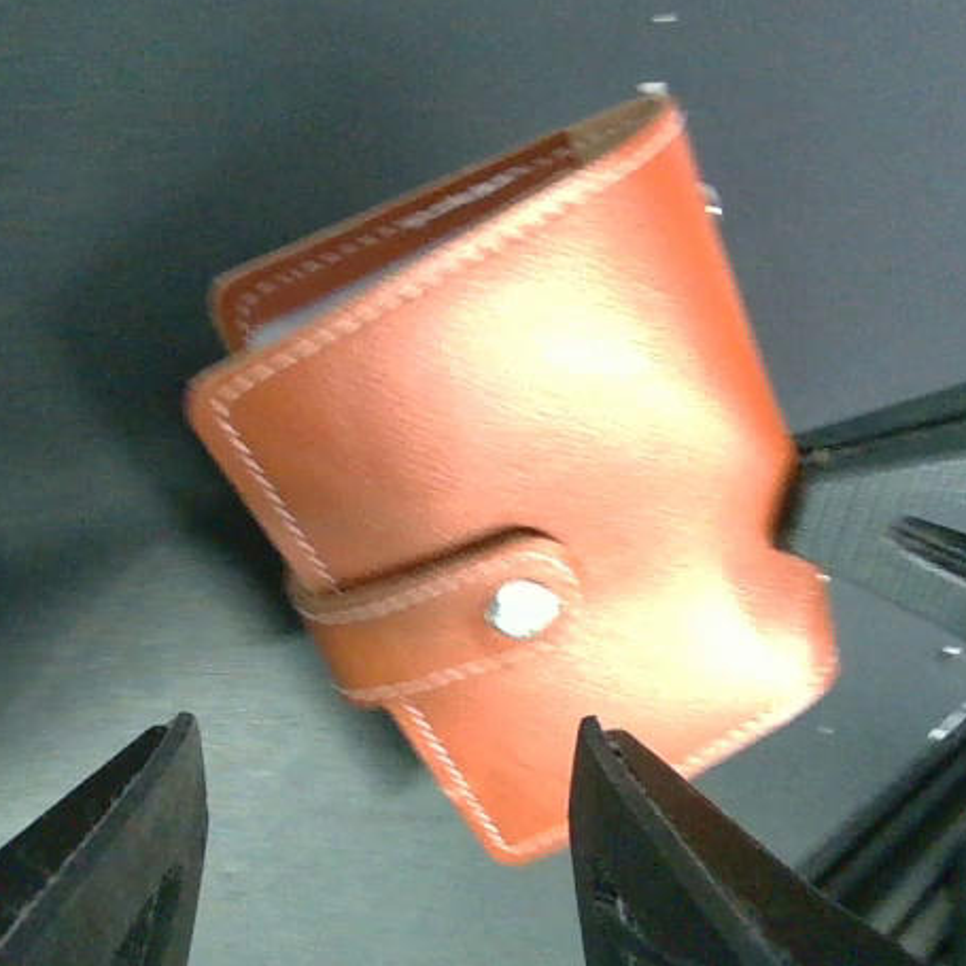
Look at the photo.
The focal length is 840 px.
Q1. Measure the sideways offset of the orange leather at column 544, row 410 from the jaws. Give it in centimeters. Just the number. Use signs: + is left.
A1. -2.0

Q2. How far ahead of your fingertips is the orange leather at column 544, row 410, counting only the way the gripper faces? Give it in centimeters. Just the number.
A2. 3.2

